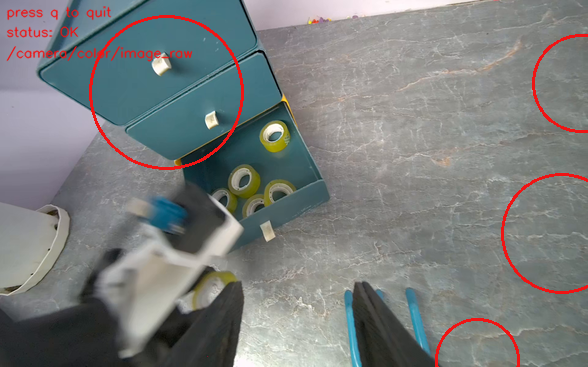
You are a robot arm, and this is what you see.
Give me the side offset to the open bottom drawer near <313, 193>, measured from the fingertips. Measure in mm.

21 mm to the right.

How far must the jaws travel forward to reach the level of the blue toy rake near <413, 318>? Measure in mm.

62 mm.

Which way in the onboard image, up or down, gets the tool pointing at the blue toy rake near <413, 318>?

Down.

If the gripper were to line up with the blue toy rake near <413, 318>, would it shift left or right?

Right.

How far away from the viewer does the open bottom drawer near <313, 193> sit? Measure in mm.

253 mm.

